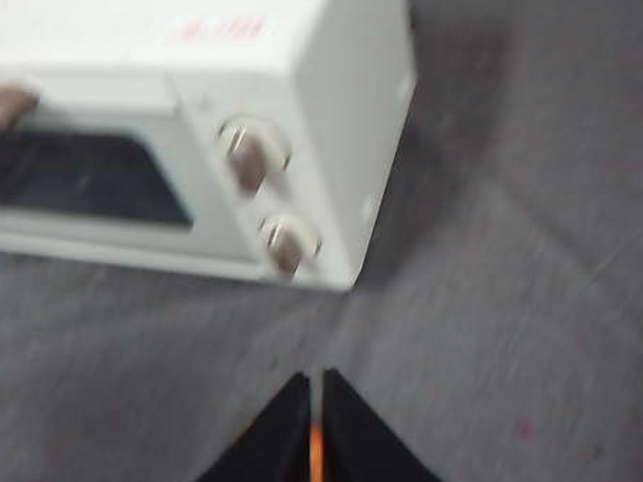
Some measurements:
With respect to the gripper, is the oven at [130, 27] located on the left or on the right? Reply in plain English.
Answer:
Relative to the end effector, the oven at [130, 27] falls on the left.
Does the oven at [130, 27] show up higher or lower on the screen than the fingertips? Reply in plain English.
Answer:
The oven at [130, 27] is higher in the image.
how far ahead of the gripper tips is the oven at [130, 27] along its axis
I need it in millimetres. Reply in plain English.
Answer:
In the pointing direction, the distance still to close between the jaws and the oven at [130, 27] is 227 mm.
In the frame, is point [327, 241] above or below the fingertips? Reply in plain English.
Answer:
In the frame, point [327, 241] is above the fingertips.
